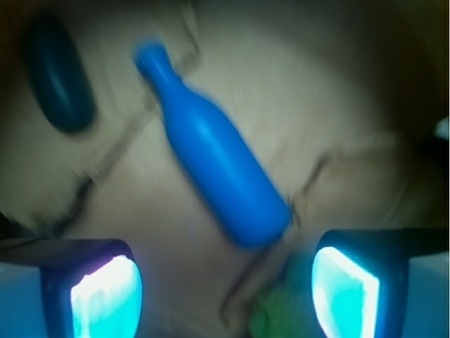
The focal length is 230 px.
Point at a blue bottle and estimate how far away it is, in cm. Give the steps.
Position in the image: (214, 158)
Edges: (142, 47), (272, 242)
Size in pixels = √((272 − 142)² + (242 − 47)²) = 234 px
True size ≈ 11.0 cm
Depth = focal length × true size ÷ size in pixels = 230 × 11.0 ÷ 234 = 10.8 cm
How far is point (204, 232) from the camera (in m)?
0.135
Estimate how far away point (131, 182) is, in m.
0.131
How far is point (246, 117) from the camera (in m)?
0.134
